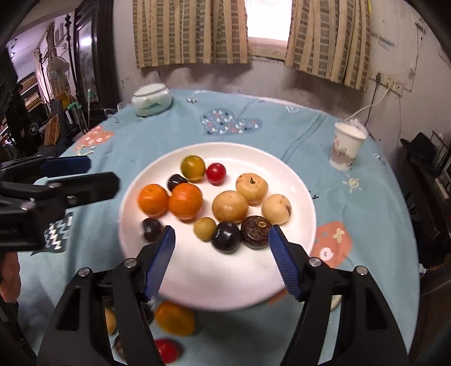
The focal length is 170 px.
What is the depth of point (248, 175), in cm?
23.8
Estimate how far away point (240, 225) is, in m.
0.22
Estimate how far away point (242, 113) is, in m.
0.46
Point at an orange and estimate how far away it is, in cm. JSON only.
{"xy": [185, 201], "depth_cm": 19.9}
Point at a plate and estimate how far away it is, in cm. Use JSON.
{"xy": [205, 278], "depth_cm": 16.8}
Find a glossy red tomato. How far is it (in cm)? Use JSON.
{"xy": [216, 172], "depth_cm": 25.4}
